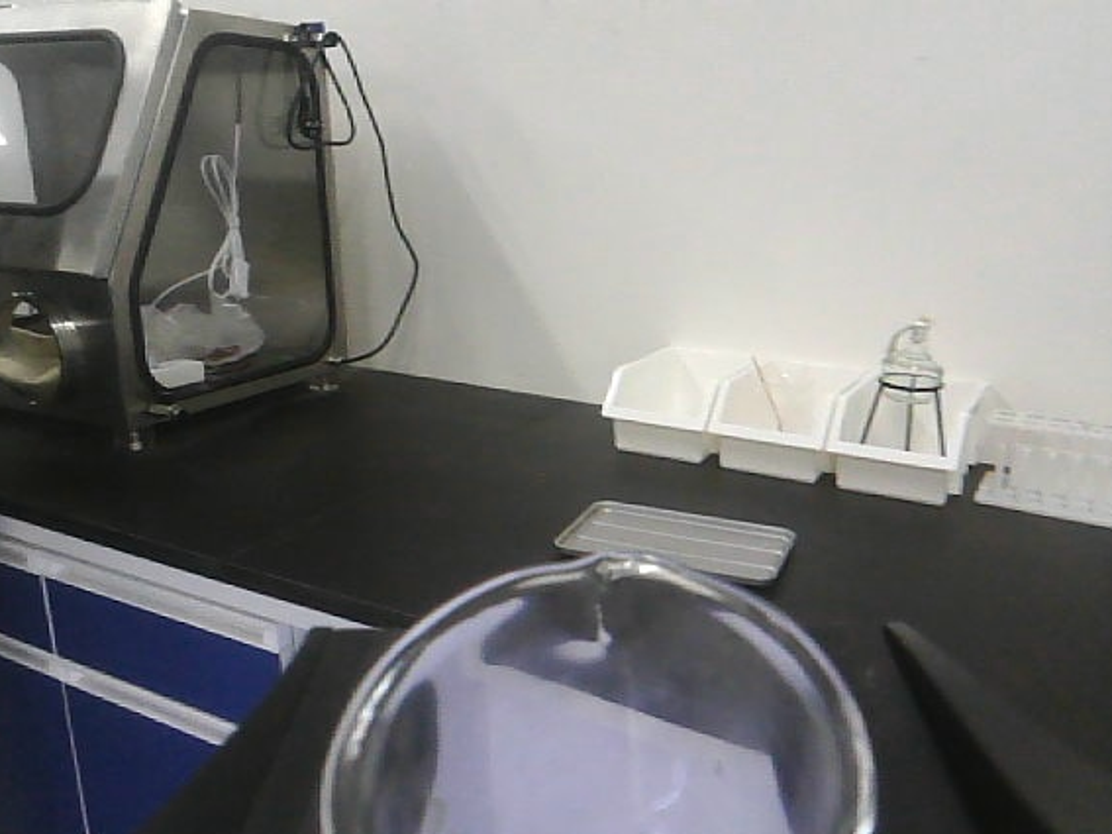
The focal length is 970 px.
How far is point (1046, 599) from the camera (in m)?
0.942
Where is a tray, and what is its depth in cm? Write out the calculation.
Location: (740, 550)
Opposite edges: (572, 525), (785, 558)
Span in pixels = √((785 − 572)² + (558 − 525)²) = 216 px
Physical span ≈ 23.5 cm
Distance from the camera = focal length × physical span / span in pixels = 970 × 23.5 / 216 = 105.5 cm
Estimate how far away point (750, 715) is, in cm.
10.6
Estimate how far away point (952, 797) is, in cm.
8.8
